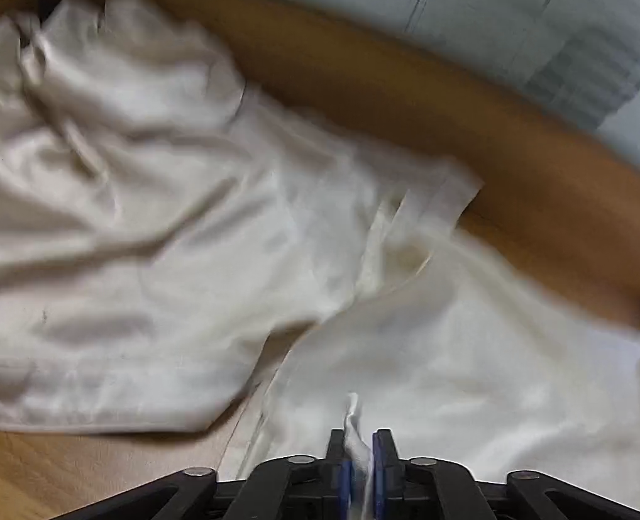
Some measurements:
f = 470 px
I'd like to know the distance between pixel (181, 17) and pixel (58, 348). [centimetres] 33.3 centimetres.
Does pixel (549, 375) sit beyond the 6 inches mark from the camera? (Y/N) Y.
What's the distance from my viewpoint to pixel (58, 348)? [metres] 0.208 metres.
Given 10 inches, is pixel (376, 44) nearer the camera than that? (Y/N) N.
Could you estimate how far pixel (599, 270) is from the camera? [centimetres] 42.7 centimetres.
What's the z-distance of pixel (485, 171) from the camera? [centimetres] 41.3 centimetres.
